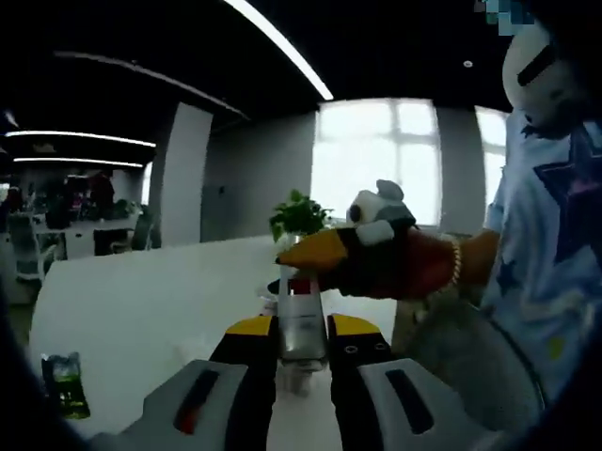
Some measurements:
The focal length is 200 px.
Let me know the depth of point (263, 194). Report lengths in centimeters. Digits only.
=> 315.1
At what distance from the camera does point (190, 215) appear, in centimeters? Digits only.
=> 272.3
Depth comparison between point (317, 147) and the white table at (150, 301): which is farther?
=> point (317, 147)
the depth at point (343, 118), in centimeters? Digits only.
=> 253.4
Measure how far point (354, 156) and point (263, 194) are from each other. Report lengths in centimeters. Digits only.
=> 152.9
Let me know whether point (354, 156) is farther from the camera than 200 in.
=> no
